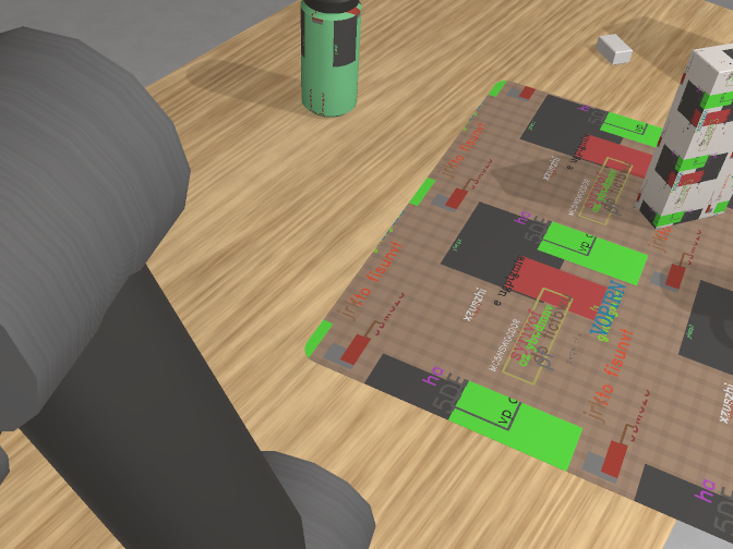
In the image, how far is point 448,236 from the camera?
0.812 meters

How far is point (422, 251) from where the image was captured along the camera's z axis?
796 mm

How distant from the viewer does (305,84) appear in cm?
91.8

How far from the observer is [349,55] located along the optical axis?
0.886 meters

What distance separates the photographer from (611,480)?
63.1 cm

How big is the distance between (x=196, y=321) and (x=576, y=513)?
34.9cm

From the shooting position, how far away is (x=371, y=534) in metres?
0.382

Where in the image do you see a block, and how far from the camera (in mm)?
(613, 49), 1041 mm

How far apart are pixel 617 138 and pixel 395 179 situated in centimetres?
27.0

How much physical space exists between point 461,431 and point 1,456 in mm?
350

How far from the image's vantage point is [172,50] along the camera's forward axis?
7.485ft

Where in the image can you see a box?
(712, 130)

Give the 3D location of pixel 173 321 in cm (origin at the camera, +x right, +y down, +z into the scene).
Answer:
(-6.2, 1.5, 27.1)

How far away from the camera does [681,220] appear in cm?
83.9

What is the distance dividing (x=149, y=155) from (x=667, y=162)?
2.159ft

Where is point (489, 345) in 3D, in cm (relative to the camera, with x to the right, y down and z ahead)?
(10.6, 6.2, 71.8)
